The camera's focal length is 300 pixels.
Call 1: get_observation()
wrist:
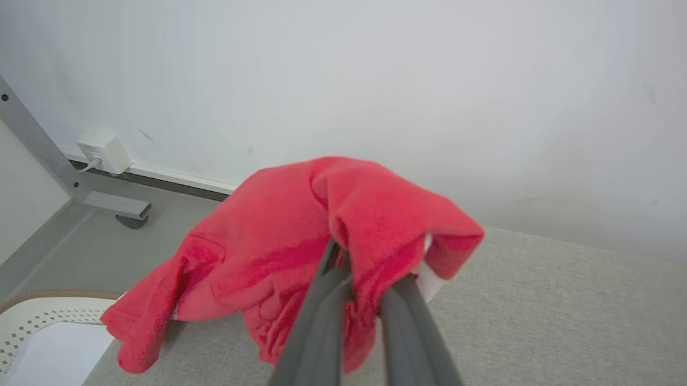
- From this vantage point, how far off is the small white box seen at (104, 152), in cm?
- around 73 centimeters
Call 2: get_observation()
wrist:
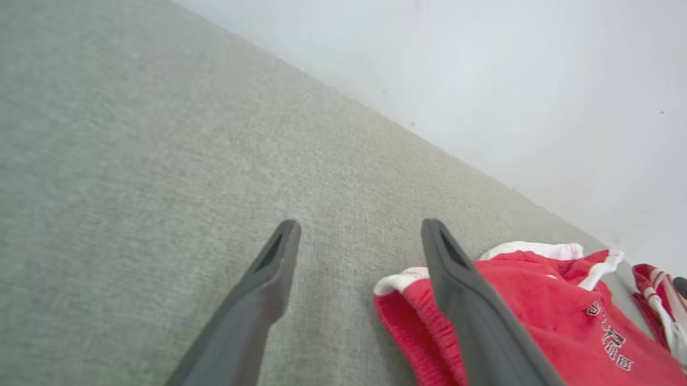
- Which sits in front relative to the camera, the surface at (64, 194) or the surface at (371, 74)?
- the surface at (64, 194)
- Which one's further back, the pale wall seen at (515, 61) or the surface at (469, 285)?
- the pale wall seen at (515, 61)
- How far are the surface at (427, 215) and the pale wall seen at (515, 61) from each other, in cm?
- around 43 centimeters
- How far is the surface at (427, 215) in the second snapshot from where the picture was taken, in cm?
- around 23 centimeters
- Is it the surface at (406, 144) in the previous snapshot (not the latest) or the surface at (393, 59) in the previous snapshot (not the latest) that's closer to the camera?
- the surface at (393, 59) in the previous snapshot (not the latest)
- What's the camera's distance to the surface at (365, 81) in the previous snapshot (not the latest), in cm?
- around 44 centimeters
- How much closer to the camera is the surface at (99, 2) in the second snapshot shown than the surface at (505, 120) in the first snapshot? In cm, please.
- 23 centimeters
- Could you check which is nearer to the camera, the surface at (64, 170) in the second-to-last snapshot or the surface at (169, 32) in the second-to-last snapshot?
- the surface at (169, 32) in the second-to-last snapshot
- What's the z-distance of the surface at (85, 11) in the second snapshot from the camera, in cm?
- around 19 centimeters
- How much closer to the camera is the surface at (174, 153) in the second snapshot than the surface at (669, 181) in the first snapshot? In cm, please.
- 27 centimeters
